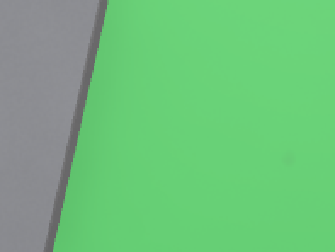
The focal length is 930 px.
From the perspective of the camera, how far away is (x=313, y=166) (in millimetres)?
203

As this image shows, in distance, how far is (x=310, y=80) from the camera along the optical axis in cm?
20.0

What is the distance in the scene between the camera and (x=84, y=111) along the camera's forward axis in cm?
19.4

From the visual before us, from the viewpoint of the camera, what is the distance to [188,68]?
0.196 metres

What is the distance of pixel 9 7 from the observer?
0.181 m

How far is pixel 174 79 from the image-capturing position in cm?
19.6

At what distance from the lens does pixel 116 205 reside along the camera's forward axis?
19.9cm

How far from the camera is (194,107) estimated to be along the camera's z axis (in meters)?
0.198

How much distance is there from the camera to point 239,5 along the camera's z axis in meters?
0.195
